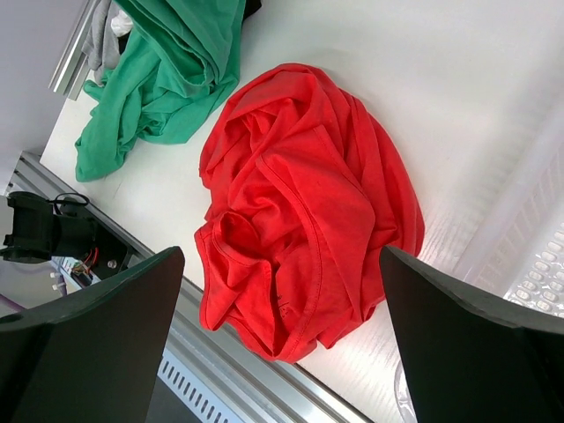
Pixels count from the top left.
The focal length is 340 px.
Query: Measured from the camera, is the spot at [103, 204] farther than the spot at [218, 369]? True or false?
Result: true
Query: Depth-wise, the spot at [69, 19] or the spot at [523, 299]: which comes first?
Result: The spot at [523, 299] sits closer.
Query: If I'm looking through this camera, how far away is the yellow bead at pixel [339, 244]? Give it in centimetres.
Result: I don't see any yellow bead in this image.
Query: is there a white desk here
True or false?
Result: true
